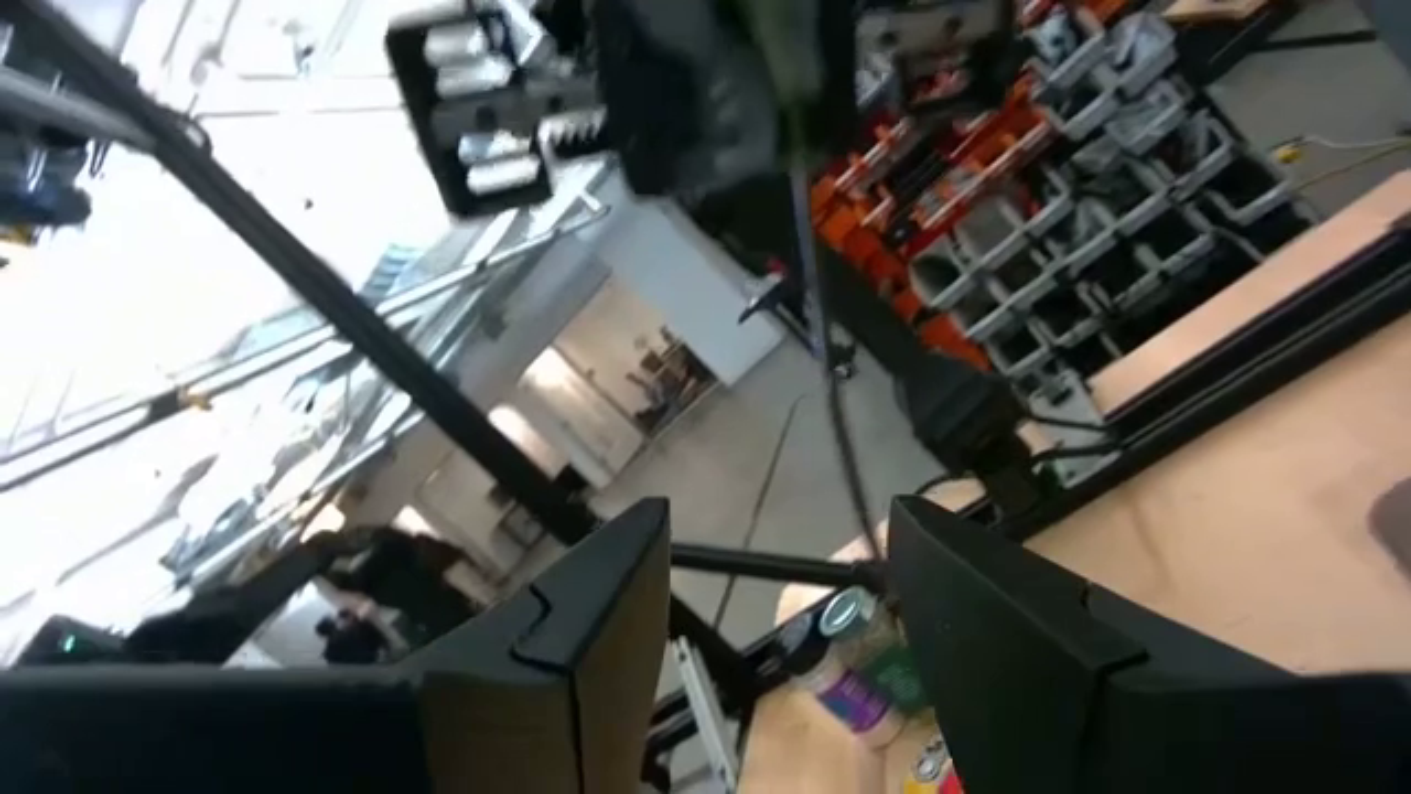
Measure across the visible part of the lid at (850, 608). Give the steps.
Real size: about 4.3 cm
Opposite edges: (824, 635), (865, 594)
Apparent size = sqrt((865 - 824)^2 + (635 - 594)^2) = 58 px
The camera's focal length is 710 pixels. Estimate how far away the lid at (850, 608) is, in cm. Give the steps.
Distance = focal length * real size / apparent size = 710 * 4.3 / 58 = 52.6 cm
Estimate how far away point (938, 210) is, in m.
2.109
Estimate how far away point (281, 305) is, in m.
3.989
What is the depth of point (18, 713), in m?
0.035
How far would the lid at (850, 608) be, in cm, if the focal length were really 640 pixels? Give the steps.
Distance = focal length * real size / apparent size = 640 * 4.3 / 58 = 47.4 cm
